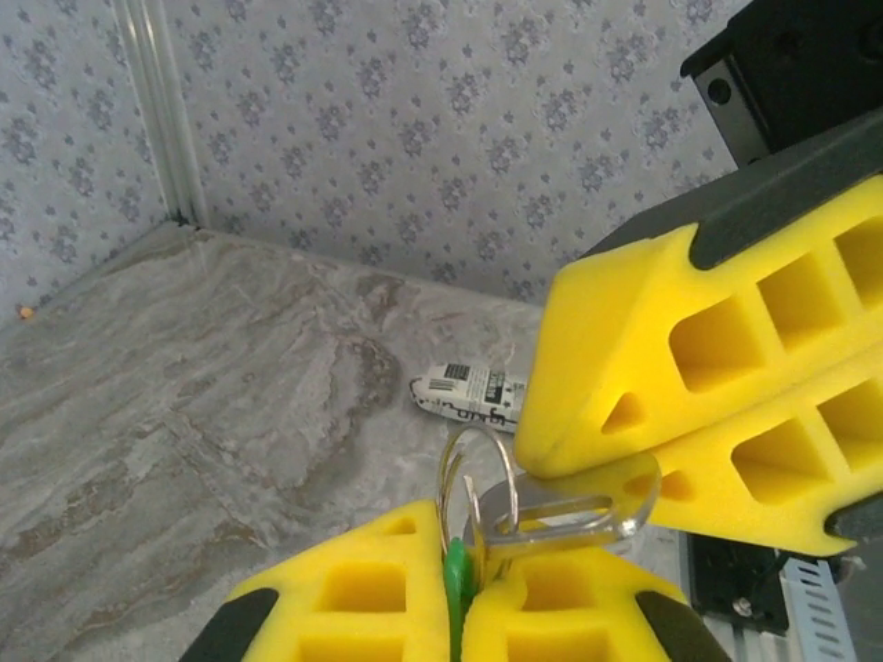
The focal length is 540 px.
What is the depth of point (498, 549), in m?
0.070
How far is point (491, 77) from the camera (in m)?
0.621
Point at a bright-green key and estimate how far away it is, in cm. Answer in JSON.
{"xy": [455, 585], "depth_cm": 6.5}
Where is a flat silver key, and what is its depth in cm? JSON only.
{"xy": [585, 517], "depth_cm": 6.6}
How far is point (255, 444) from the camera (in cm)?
50.2
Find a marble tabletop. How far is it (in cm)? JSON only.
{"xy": [206, 414], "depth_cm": 52.3}
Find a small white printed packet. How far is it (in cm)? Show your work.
Position in the image: (469, 390)
Endpoints: (459, 421), (473, 365)
Size in pixels = sqrt((473 - 459)^2 + (421 - 365)^2) = 58 px
True size ≈ 5.9 cm
Depth = focal length * true size / size in pixels = 540 * 5.9 / 58 = 54.9 cm
